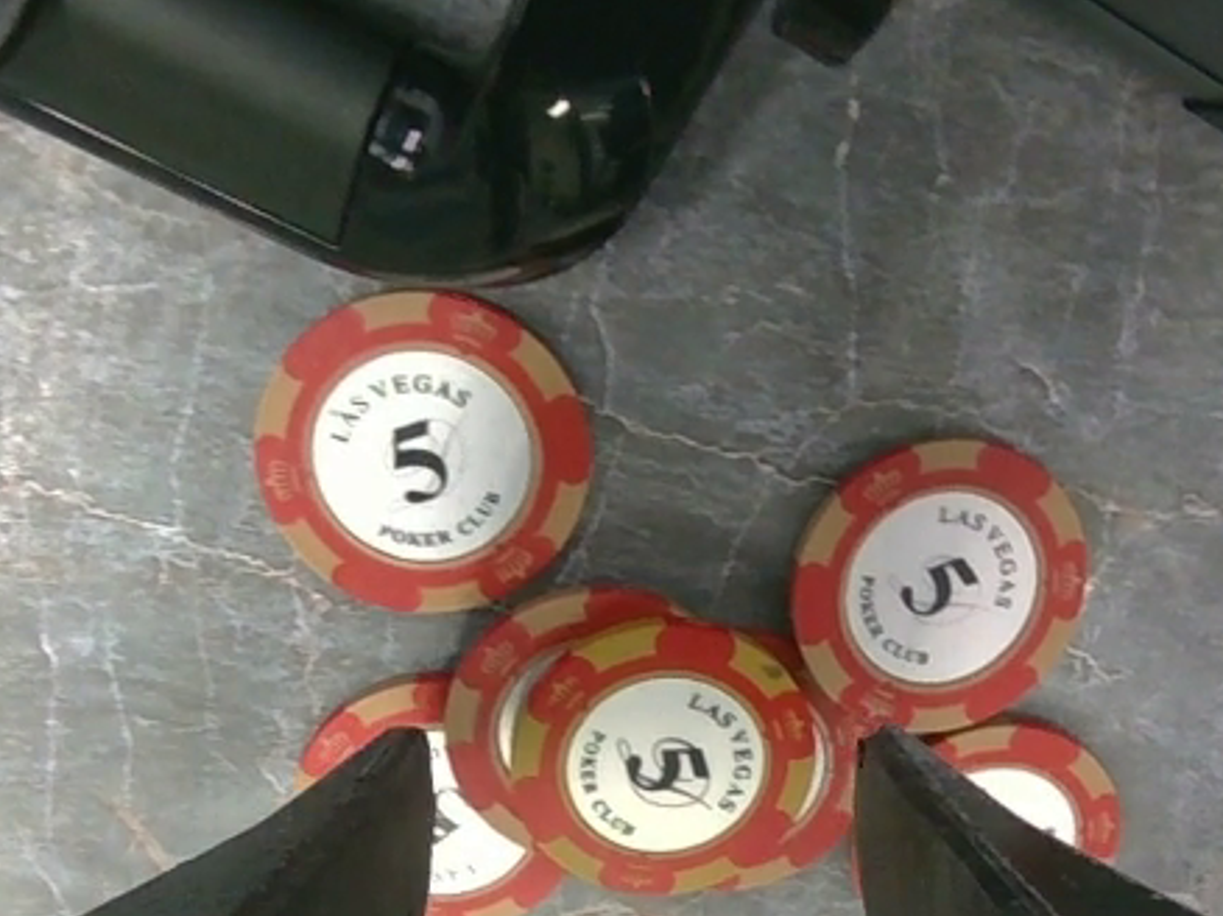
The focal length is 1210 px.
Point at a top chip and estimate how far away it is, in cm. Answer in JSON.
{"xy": [420, 437], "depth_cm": 14.4}
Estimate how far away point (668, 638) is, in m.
0.150
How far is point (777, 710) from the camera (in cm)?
15.5
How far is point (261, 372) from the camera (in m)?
0.142
